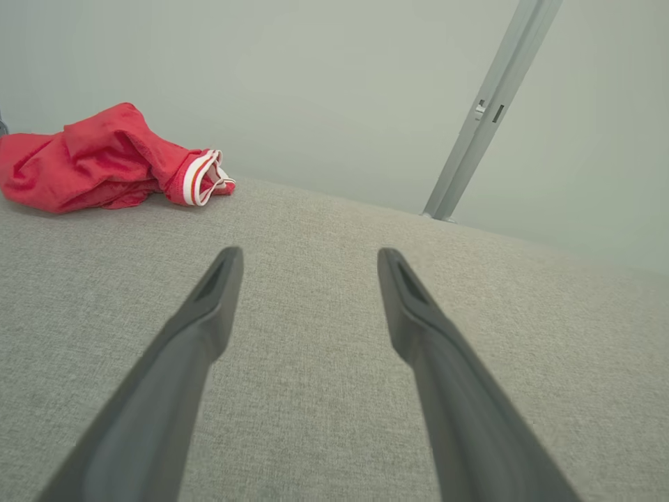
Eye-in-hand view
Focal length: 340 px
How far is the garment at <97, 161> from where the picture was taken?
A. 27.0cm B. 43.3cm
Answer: A
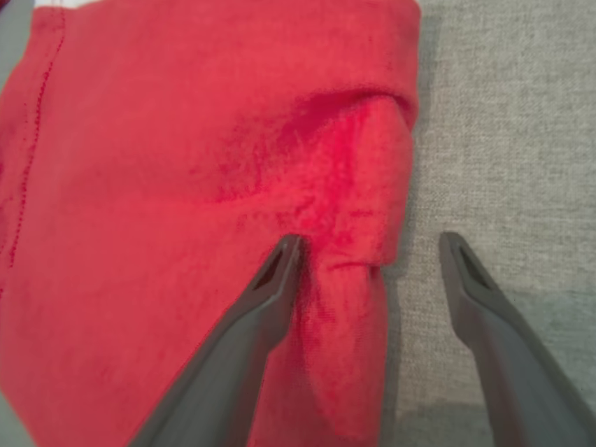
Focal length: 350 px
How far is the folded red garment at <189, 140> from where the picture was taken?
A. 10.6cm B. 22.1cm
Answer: A
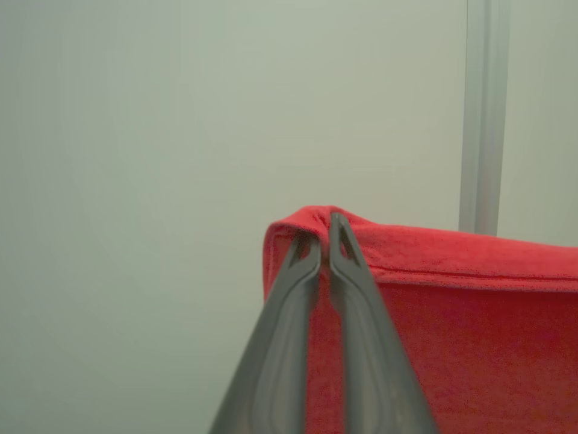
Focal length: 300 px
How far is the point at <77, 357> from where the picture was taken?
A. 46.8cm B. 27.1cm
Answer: A
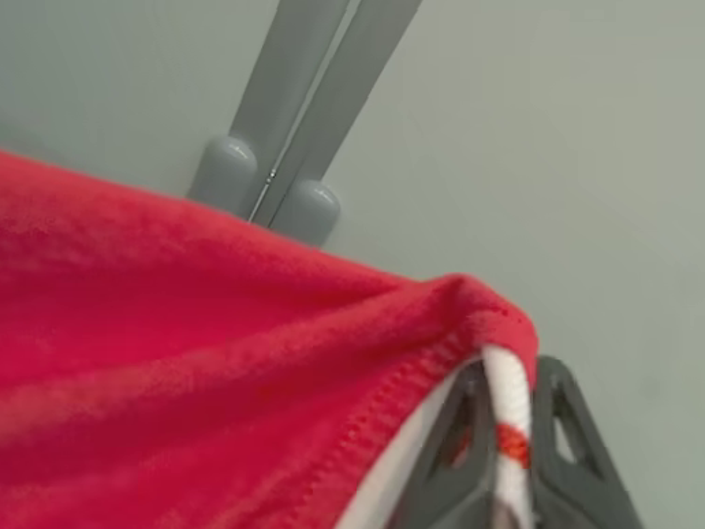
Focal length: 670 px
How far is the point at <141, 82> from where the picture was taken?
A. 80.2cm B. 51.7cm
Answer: B
